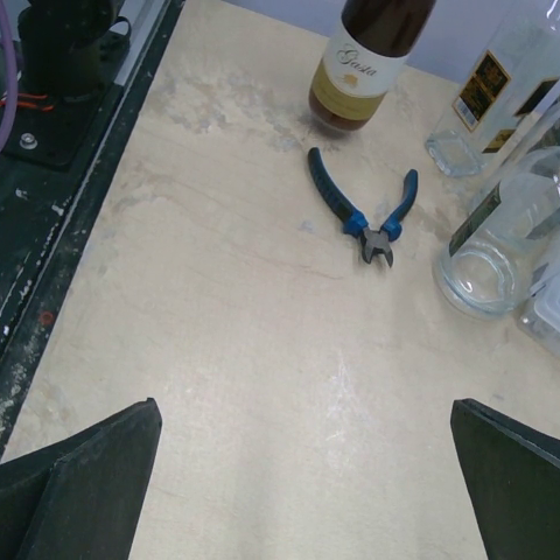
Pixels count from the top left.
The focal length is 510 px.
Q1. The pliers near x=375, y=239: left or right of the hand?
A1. Confirmed: right.

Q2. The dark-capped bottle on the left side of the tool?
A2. no

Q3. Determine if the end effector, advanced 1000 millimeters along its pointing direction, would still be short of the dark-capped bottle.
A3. no

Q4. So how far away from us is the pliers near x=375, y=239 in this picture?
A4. Looks like 482 millimeters.

